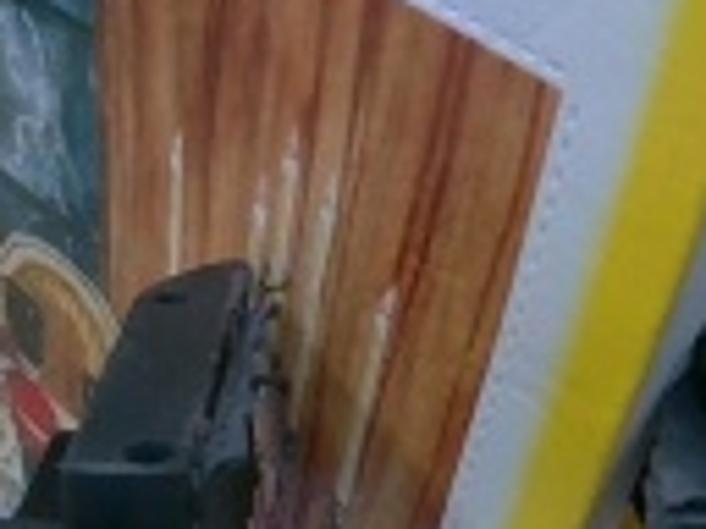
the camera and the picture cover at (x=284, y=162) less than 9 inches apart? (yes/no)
yes
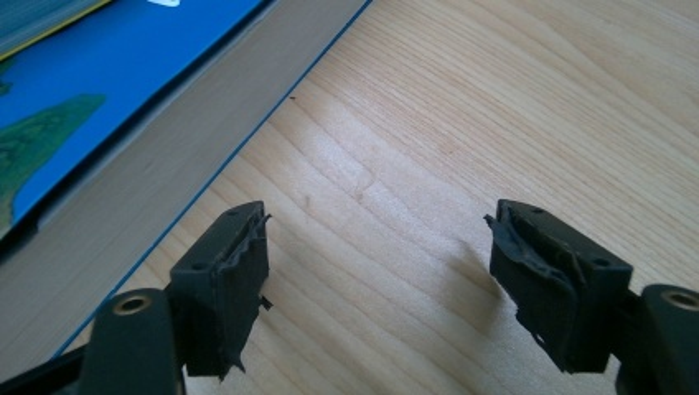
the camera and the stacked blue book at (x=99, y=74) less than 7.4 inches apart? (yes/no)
yes
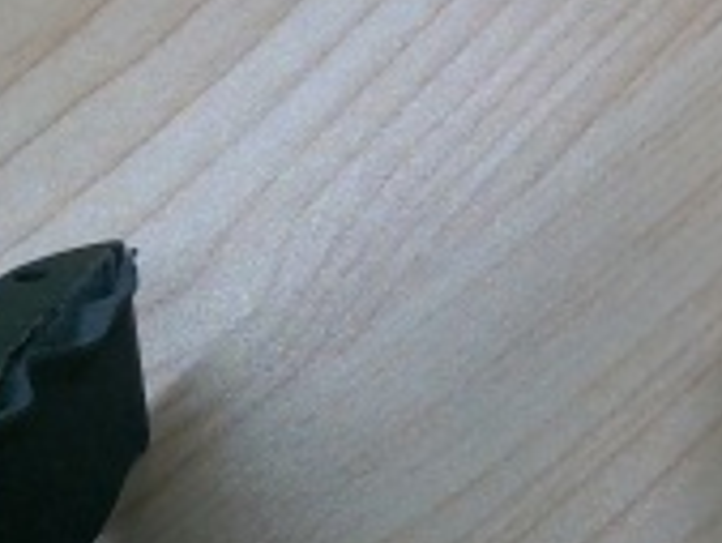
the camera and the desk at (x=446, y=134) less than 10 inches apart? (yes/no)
yes
